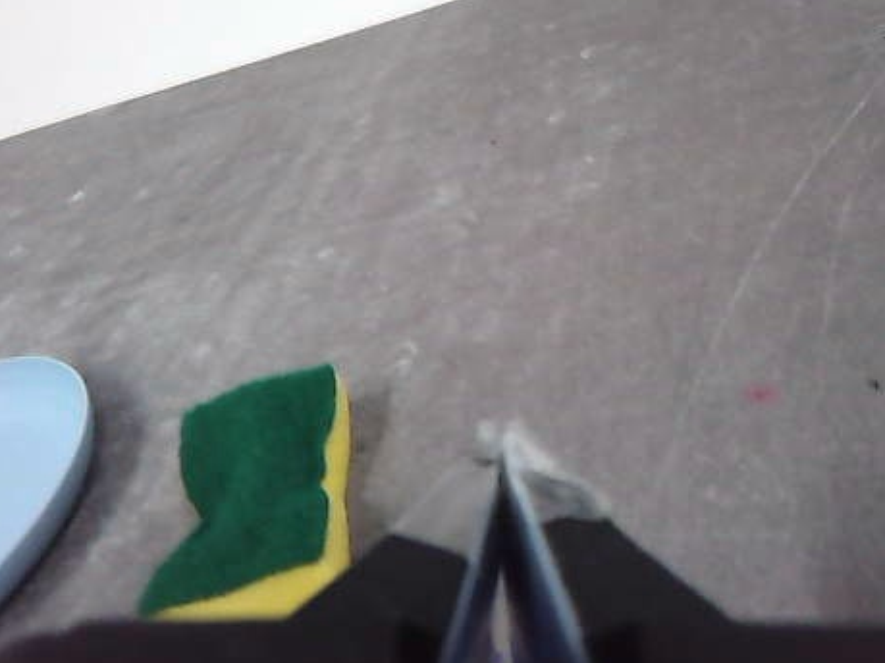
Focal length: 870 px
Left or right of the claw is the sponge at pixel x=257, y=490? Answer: left
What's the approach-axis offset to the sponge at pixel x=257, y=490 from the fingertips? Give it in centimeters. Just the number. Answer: 14.5
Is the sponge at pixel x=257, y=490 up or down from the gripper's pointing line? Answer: down
